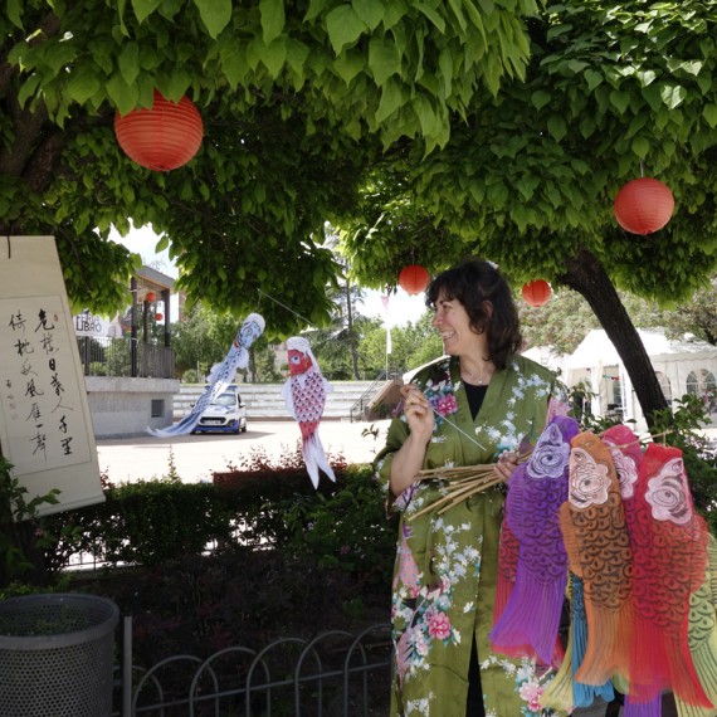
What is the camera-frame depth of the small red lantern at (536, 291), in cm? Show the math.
Edge pixels: (521, 293), (552, 293)
True size across the view: about 33.9 cm
Size in the image = 552 - 521 = 31 px
Focal length: about 660 px
Distance = focal length * true size / size in the image = 660 * 33.9 / 31 = 721.7 cm
